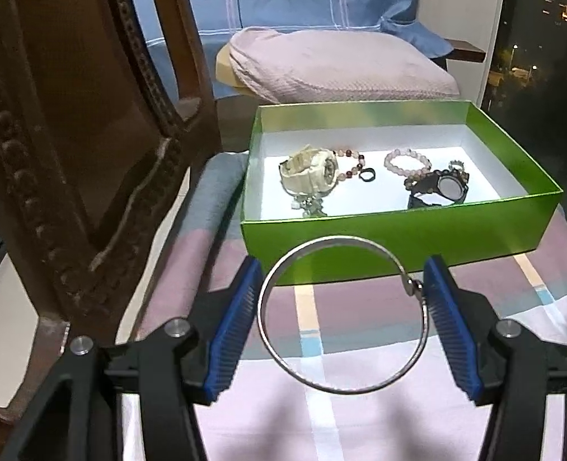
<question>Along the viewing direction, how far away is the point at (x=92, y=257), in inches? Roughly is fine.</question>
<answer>roughly 7 inches</answer>
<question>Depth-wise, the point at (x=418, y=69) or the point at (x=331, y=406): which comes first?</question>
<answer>the point at (x=331, y=406)</answer>
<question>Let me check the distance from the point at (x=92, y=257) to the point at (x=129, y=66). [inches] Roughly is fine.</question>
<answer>roughly 6 inches</answer>
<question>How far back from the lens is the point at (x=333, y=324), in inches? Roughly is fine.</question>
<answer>roughly 10 inches</answer>
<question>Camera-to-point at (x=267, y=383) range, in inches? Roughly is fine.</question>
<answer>roughly 9 inches</answer>
